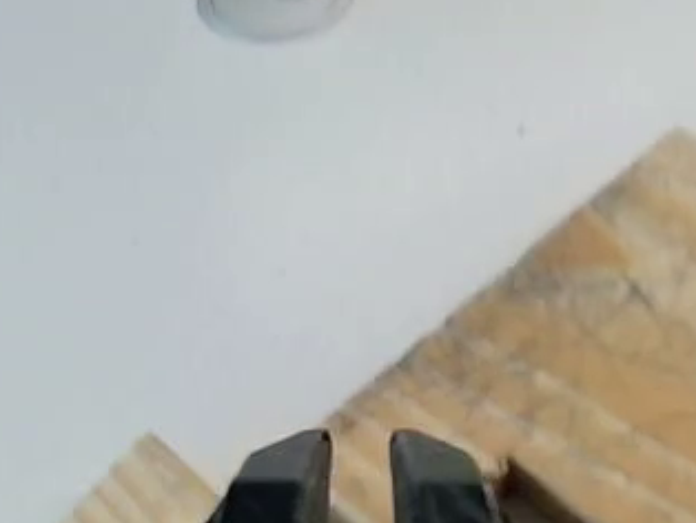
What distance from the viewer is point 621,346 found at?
16.6 centimetres

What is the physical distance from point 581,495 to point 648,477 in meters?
0.015

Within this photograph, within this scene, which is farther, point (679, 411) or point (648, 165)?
point (648, 165)

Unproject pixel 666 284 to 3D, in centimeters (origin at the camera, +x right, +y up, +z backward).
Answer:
(8.7, -0.7, -18.7)

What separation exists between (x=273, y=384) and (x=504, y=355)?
0.063m

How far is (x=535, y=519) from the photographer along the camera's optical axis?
143 millimetres

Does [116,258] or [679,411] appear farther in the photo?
[116,258]

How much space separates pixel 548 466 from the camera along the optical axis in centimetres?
14.3

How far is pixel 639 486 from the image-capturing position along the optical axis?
140mm

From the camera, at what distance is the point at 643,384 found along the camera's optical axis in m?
0.156

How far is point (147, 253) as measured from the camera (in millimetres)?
219

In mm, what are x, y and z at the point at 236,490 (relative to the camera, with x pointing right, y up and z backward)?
(-13, -26, -73)

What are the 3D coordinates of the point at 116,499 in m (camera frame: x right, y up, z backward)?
(-0.052, -0.053, -0.143)

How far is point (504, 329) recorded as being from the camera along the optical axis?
174mm

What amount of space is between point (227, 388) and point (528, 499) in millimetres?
85

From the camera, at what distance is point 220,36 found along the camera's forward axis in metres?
0.298

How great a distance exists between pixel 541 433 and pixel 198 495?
0.078 meters

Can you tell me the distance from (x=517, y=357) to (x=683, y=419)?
0.039 meters

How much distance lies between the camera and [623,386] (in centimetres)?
15.6

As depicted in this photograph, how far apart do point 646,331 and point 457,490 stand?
0.389 feet
